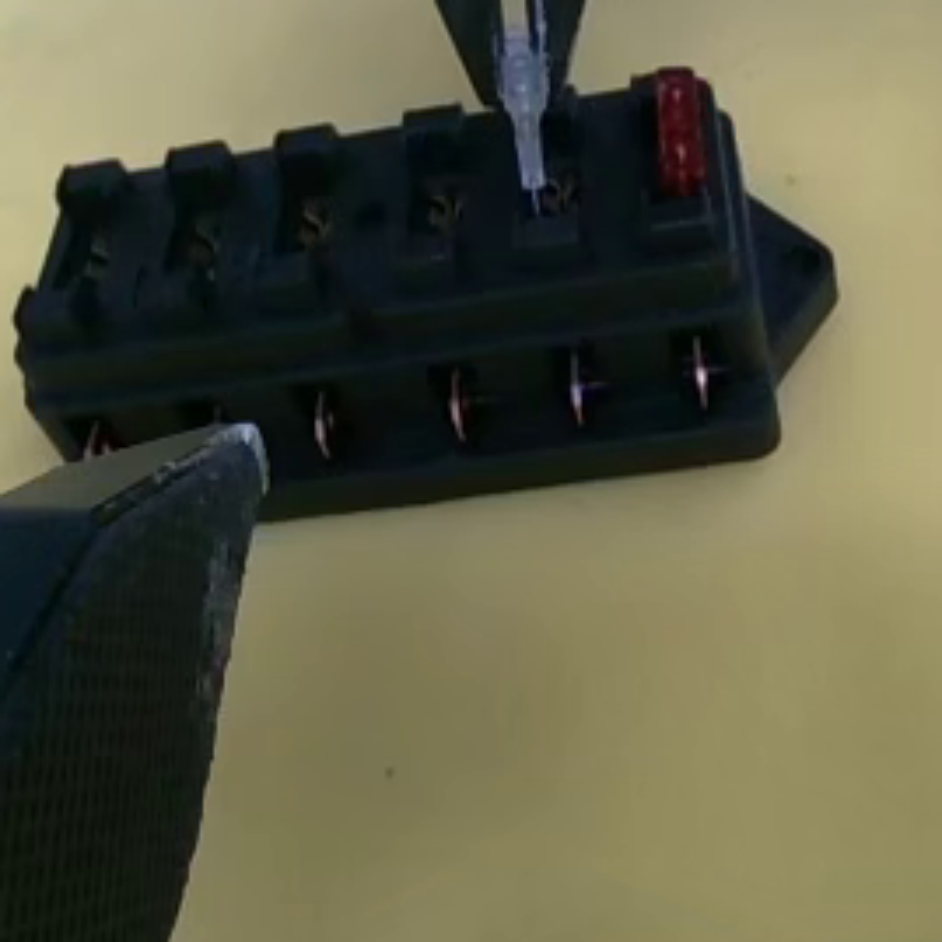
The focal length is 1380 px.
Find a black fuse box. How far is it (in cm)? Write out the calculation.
Pixel: (428, 337)
Edge pixels: (19, 363), (820, 248)
Size in the image = √((820 - 19)² + (363 - 248)²) = 809 px
True size ≈ 10.0 cm
Depth = focal length × true size / size in the image = 1380 × 10.0 / 809 = 17.1 cm
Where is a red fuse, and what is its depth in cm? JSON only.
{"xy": [684, 169], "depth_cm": 15.6}
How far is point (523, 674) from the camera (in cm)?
14.8
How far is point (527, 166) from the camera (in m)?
0.163
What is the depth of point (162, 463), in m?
0.087
